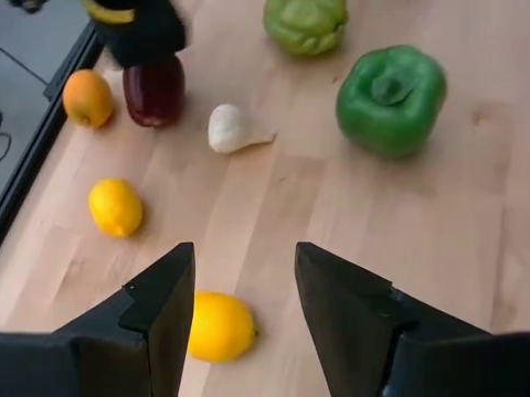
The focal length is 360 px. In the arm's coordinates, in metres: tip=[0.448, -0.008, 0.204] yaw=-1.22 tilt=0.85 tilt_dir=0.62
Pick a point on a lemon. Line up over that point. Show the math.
Lemon: pixel (115, 202)
Spot straight below the gripper: (302, 335)
Gap right in the picture ≈ -0.162 m
Gap up in the picture ≈ 0.124 m
Picture right, in the arm's axes = (cos(yaw), sin(yaw)) = (cos(-1.22), sin(-1.22)) = (0.344, -0.939)
Picture up, in the arm's axes = (-sin(yaw), cos(yaw)) = (0.939, 0.344)
Move = gap right × picture right + gap up × picture up = -0.162 × (0.344, -0.939) + 0.124 × (0.939, 0.344) = (0.061, 0.195) m
Goal = tip + move = (0.448, -0.008) + (0.061, 0.195) = (0.509, 0.187) m
Length of the move = √(0.061² + 0.195²) = 0.204 m
Already lined up (within 0.02 m)? 0.204 ≥ 0.02, so no
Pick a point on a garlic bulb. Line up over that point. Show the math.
Garlic bulb: pixel (235, 132)
Spot straight below the gripper: (302, 335)
Gap right in the picture ≈ -0.041 m
Gap up in the picture ≈ 0.183 m
Picture right, in the arm's axes = (cos(yaw), sin(yaw)) = (cos(-1.22), sin(-1.22)) = (0.344, -0.939)
Picture up, in the arm's axes = (-sin(yaw), cos(yaw)) = (0.939, 0.344)
Move = gap right × picture right + gap up × picture up = -0.041 × (0.344, -0.939) + 0.183 × (0.939, 0.344) = (0.158, 0.101) m
Goal = tip + move = (0.448, -0.008) + (0.158, 0.101) = (0.606, 0.093) m
Length of the move = √(0.158² + 0.101²) = 0.188 m
Already lined up (within 0.02 m)? 0.188 ≥ 0.02, so no
